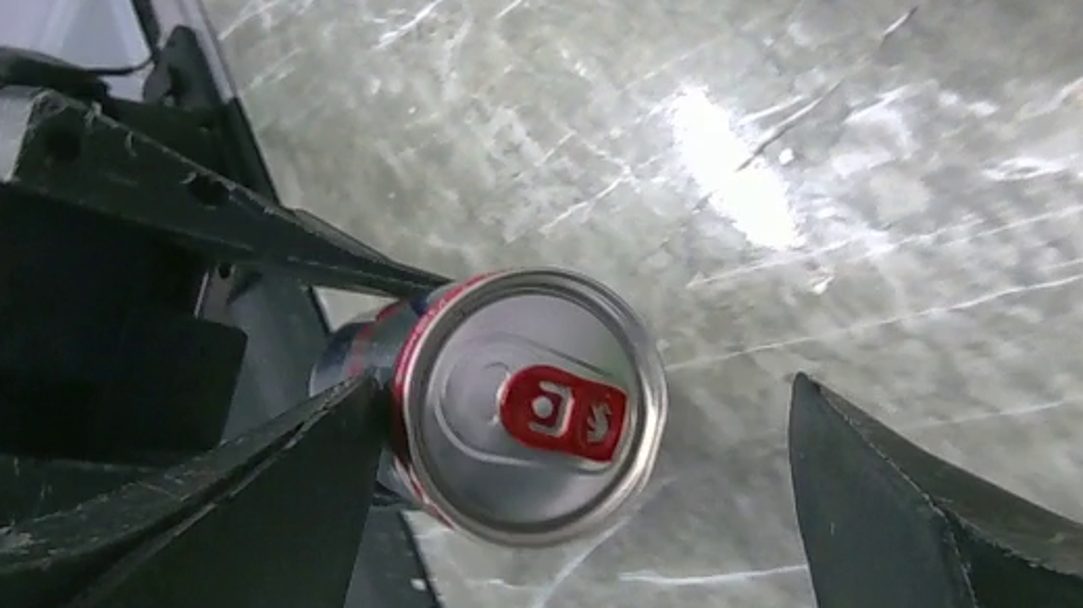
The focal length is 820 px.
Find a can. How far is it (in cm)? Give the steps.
Pixel: (523, 375)
Edge pixels: (455, 284), (542, 545)
Span in the image = sqrt((542 - 455)^2 + (545 - 284)^2) = 275 px
Real span: about 5.1 cm
Distance from the camera = focal length * real span / span in the image = 820 * 5.1 / 275 = 15.2 cm
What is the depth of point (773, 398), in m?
0.29
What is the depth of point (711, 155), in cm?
30.7
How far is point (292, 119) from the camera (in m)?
0.48
